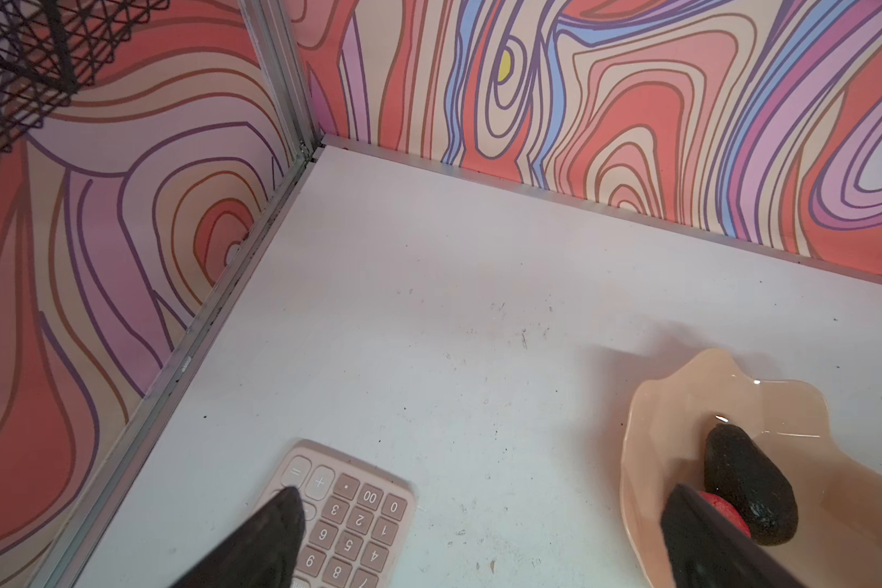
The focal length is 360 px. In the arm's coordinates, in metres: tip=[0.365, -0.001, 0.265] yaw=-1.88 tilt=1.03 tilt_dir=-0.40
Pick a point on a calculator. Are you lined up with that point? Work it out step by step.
Calculator: at (360, 506)
Where the gripper would land if lowered vertically: (433, 538)
Offset right in the image ≈ -0.063 m
Offset up in the image ≈ 0.022 m
Image right, in the arm's axes = (cos(yaw), sin(yaw)) = (cos(-1.88), sin(-1.88)) = (-0.304, -0.953)
Image up, in the arm's axes = (-sin(yaw), cos(yaw)) = (0.953, -0.304)
Move = offset right × image right + offset up × image up = -0.063 × (-0.304, -0.953) + 0.022 × (0.953, -0.304) = (0.040, 0.053) m
Goal = tip + move = (0.365, -0.001) + (0.040, 0.053) = (0.405, 0.052) m
Length of the move = √(0.040² + 0.053²) = 0.066 m
Lined up (within 0.02 m)? 0.066 ≥ 0.02, so no
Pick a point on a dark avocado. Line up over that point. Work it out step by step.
Dark avocado: at (745, 479)
Where the gripper would land if lowered vertically: (433, 538)
Offset right in the image ≈ 0.263 m
Offset up in the image ≈ 0.037 m
Image right, in the arm's axes = (cos(yaw), sin(yaw)) = (cos(-1.88), sin(-1.88)) = (-0.304, -0.953)
Image up, in the arm's axes = (-sin(yaw), cos(yaw)) = (0.953, -0.304)
Move = offset right × image right + offset up × image up = 0.263 × (-0.304, -0.953) + 0.037 × (0.953, -0.304) = (-0.045, -0.262) m
Goal = tip + move = (0.365, -0.001) + (-0.045, -0.262) = (0.320, -0.263) m
Length of the move = √((-0.045)² + (-0.262)²) = 0.266 m
Lined up to begin with (within 0.02 m)? 0.266 ≥ 0.02, so no
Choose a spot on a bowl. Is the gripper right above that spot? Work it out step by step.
Bowl: at (853, 510)
Where the gripper would land if lowered vertically: (433, 538)
Offset right in the image ≈ 0.371 m
Offset up in the image ≈ 0.015 m
Image right, in the arm's axes = (cos(yaw), sin(yaw)) = (cos(-1.88), sin(-1.88)) = (-0.304, -0.953)
Image up, in the arm's axes = (-sin(yaw), cos(yaw)) = (0.953, -0.304)
Move = offset right × image right + offset up × image up = 0.371 × (-0.304, -0.953) + 0.015 × (0.953, -0.304) = (-0.098, -0.358) m
Goal = tip + move = (0.365, -0.001) + (-0.098, -0.358) = (0.267, -0.359) m
Length of the move = √((-0.098)² + (-0.358)²) = 0.371 m
Lined up (within 0.02 m)? 0.371 ≥ 0.02, so no
